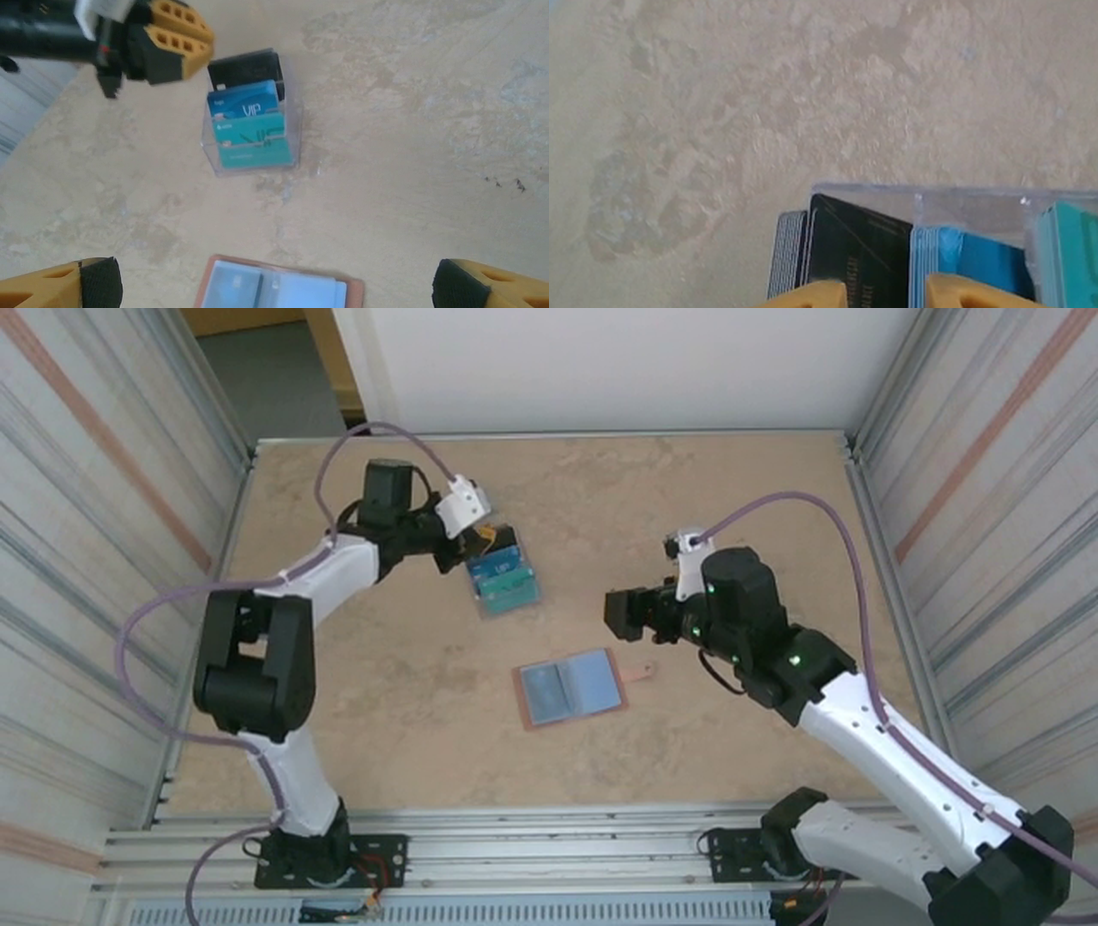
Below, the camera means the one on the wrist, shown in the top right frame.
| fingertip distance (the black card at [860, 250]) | 7.7 centimeters |
